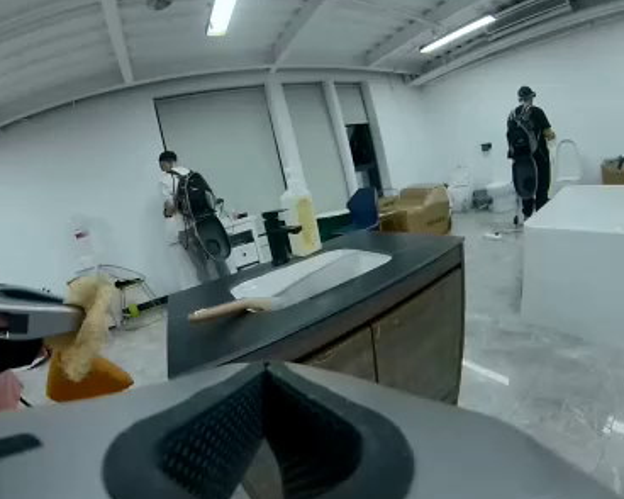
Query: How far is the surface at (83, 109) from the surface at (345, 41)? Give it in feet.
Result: Approx. 12.2 ft.
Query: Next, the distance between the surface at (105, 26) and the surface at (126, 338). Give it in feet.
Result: Approx. 10.0 ft.
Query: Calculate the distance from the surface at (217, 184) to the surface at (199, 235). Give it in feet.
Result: Approx. 4.4 ft.
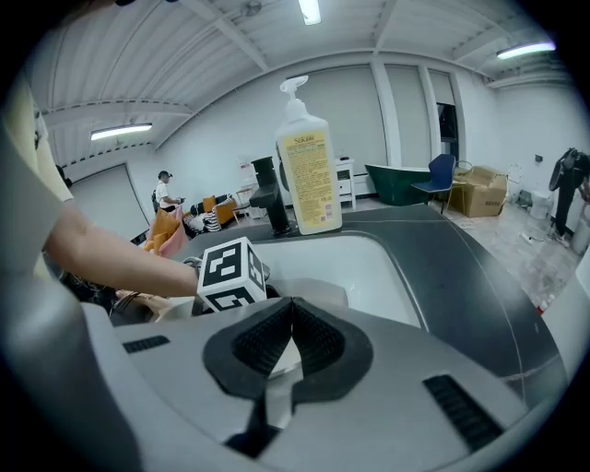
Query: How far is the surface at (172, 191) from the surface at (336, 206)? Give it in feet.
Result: Approx. 16.5 ft.
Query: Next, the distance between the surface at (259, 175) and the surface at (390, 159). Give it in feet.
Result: Approx. 10.0 ft.
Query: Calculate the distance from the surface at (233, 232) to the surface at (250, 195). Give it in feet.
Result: Approx. 8.3 ft.
